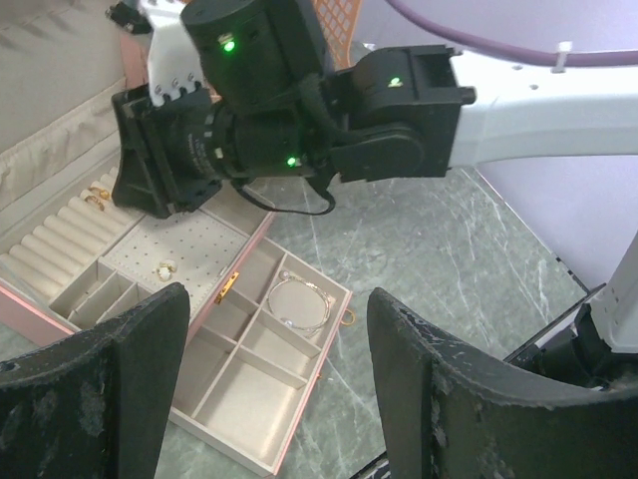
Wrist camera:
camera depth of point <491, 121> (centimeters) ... 25.2
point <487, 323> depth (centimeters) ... 61.5
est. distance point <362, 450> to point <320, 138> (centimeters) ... 32.6
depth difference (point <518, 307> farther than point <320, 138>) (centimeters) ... 39.1
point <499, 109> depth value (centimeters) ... 24.7
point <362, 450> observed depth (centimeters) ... 43.7
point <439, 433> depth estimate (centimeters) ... 7.6
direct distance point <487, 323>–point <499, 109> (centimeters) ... 43.7
